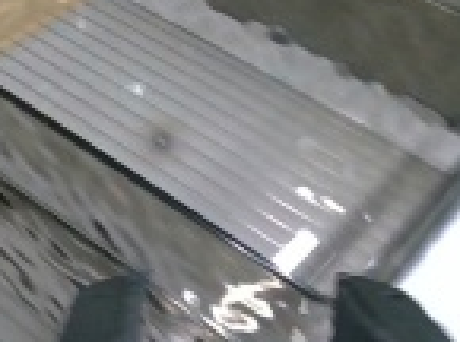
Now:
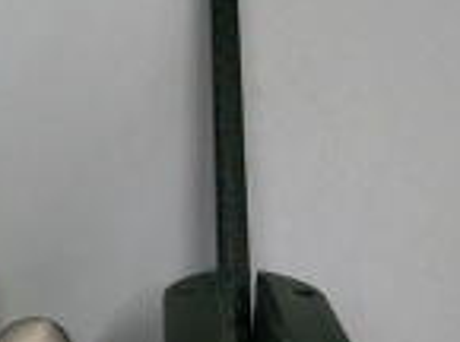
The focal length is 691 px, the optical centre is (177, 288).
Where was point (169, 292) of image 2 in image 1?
on the gripper
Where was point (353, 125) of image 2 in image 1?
out of view
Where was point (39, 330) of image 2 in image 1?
out of view
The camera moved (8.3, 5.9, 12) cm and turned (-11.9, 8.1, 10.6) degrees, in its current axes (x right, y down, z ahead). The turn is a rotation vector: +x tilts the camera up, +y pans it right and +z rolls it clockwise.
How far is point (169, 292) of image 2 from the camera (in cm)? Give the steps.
Same point in image 1: it moves with the camera, so can't triangulate
Estimated depth: about 10.2 cm
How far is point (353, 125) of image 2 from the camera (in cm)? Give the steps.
Same point in image 1: out of view, so can't triangulate
Estimated depth: about 13.6 cm
